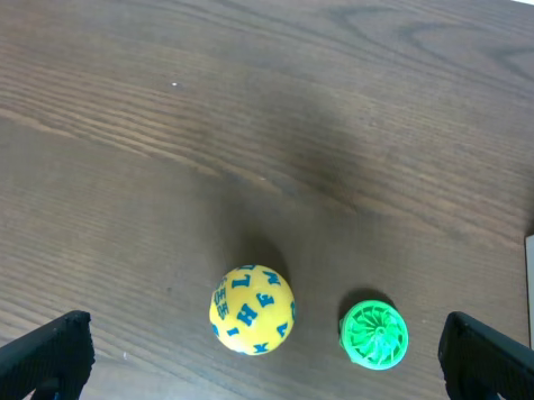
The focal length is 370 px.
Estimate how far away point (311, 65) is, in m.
0.415
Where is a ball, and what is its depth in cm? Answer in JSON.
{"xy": [252, 310], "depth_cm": 25.1}
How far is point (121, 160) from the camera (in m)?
0.362
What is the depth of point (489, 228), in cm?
34.8
